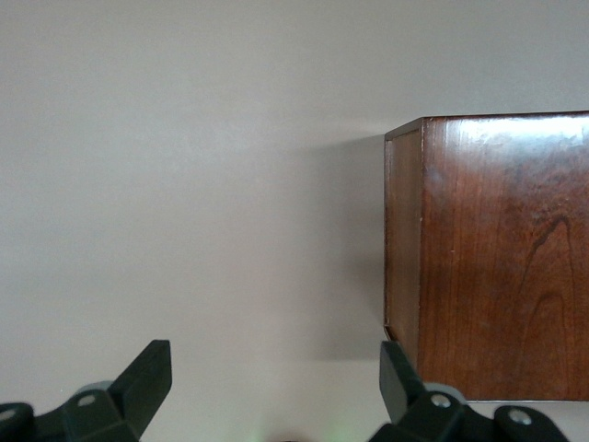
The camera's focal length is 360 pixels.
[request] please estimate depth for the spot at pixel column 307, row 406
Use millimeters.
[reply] Around 677 mm.
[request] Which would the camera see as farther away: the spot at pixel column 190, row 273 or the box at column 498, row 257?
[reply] My answer is the spot at pixel column 190, row 273.
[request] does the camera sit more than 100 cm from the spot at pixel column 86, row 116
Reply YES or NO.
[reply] NO
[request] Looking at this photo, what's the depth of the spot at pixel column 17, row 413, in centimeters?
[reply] It's about 10 cm away.
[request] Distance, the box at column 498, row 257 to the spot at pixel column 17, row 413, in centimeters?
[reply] Just about 43 cm.
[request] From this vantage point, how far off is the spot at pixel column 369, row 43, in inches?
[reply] Somewhere near 23 in.
